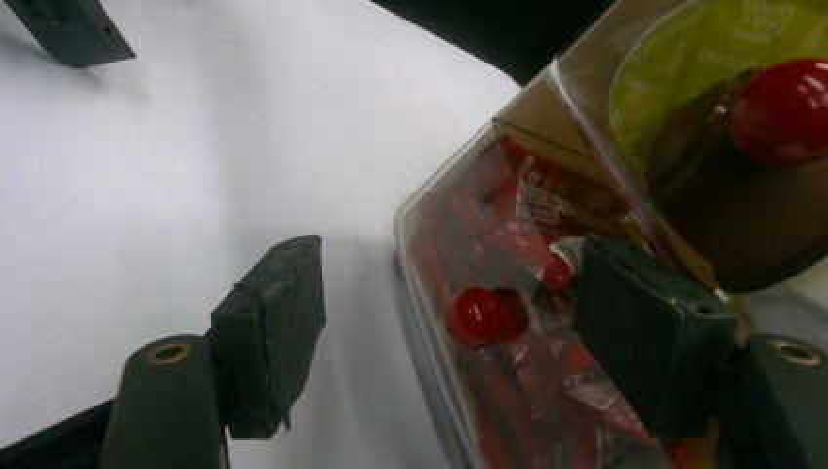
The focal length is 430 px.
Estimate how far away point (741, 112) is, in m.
0.073
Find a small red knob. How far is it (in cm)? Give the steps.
Position in the image: (485, 315)
Edges: (487, 290), (487, 346)
Apparent size = 346 - 290 = 56 px
Actual size ≈ 1.6 cm
Distance = focal length · actual size / apparent size = 430 · 1.6 / 56 = 12.3 cm
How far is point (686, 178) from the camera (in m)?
0.092
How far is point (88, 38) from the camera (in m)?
0.138
